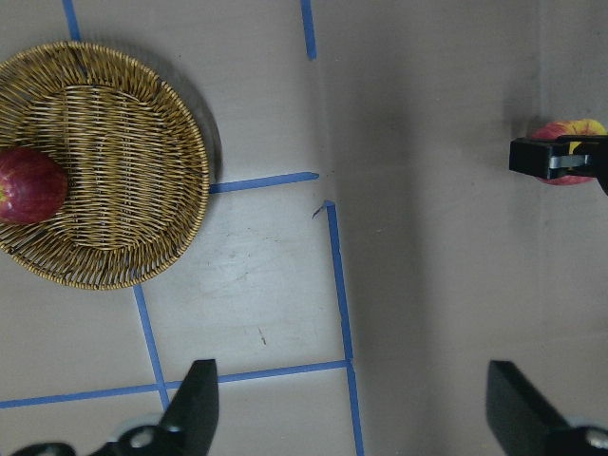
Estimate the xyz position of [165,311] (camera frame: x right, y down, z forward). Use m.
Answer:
(-0.177, 0.101, 0.538)

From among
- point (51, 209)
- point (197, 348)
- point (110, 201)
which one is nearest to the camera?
point (51, 209)

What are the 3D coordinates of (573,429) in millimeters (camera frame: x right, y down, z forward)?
(60, 46, 101)

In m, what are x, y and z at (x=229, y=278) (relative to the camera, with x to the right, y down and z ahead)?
(-0.098, 0.061, 0.527)

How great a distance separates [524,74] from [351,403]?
44.1cm

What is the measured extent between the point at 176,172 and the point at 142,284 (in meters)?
0.14

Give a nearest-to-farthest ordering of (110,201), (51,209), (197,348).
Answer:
(51,209) → (110,201) → (197,348)

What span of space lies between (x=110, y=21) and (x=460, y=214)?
427 mm

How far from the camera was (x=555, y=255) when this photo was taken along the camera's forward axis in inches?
20.65

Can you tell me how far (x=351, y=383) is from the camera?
567mm

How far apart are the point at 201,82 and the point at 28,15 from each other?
18.5cm

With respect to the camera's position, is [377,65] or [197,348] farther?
[197,348]

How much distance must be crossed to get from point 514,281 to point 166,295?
0.42 meters

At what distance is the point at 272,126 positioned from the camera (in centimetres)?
48.1

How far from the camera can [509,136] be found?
0.49 meters

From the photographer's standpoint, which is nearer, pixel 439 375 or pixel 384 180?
pixel 384 180

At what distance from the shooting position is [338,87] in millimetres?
471

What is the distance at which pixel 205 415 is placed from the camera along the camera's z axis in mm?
124

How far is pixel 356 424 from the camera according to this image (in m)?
0.58

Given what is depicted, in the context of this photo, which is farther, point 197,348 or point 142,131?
point 197,348

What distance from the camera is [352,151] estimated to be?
48.9cm

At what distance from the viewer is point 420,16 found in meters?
0.45

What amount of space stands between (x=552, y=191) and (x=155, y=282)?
472 millimetres
